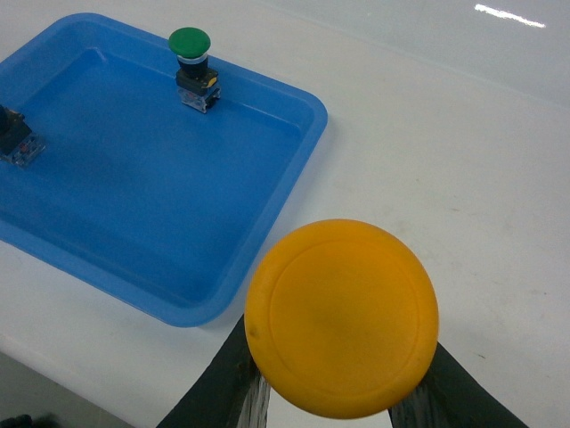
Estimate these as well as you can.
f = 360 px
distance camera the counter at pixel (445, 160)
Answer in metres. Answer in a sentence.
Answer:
It's 0.388m away.
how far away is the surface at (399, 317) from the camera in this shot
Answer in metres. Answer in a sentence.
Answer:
It's 0.068m away.
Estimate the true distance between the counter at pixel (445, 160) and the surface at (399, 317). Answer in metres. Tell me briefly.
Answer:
Approximately 0.363m.
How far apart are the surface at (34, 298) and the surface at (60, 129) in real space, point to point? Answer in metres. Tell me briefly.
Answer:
Around 0.178m.
